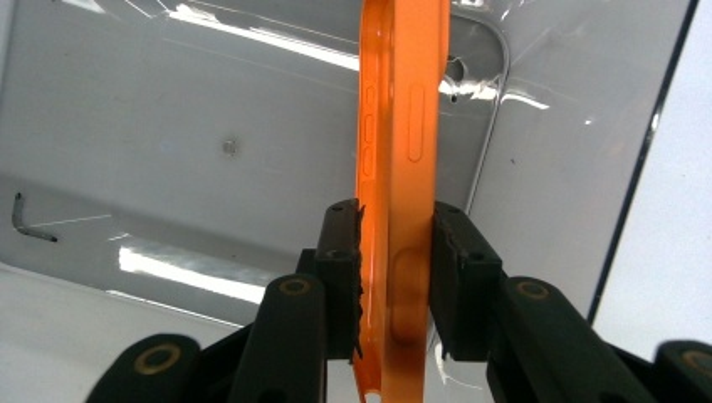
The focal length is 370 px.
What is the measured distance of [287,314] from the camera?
2.38 inches

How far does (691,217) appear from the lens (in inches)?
6.43

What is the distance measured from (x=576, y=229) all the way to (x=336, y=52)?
0.135 metres

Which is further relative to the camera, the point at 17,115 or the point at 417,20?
the point at 17,115

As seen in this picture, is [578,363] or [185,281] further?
[185,281]

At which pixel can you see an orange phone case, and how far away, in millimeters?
(397, 167), 74 millimeters

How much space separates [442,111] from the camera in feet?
0.535

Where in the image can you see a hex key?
[17,222]

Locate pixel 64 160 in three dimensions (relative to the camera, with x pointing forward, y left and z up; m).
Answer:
(0.171, 0.138, 0.019)

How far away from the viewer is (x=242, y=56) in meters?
0.164

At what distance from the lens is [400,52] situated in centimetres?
7.0

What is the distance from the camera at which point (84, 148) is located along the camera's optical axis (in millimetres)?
171

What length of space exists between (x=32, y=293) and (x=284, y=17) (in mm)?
181

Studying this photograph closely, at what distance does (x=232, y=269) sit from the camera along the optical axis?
0.172 meters

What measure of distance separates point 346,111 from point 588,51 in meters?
0.110

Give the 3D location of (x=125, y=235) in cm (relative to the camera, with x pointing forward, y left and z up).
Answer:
(17.3, 11.0, -1.6)

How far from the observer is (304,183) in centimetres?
16.7

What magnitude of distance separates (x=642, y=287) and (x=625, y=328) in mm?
20

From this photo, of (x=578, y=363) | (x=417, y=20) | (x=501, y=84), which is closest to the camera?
(x=578, y=363)
